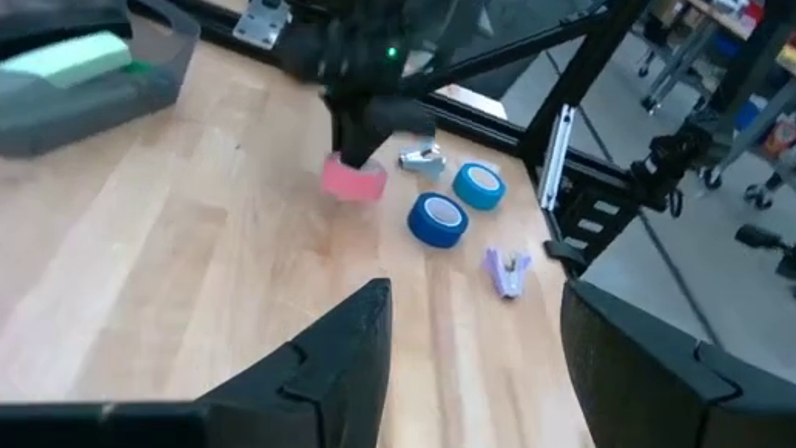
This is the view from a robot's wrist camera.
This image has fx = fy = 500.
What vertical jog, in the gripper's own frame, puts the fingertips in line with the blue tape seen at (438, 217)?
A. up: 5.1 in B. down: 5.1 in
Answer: B. down: 5.1 in
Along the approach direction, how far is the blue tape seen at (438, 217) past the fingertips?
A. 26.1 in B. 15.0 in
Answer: B. 15.0 in
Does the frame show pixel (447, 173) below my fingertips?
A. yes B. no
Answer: B. no
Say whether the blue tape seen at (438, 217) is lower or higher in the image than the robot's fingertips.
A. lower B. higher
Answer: B. higher
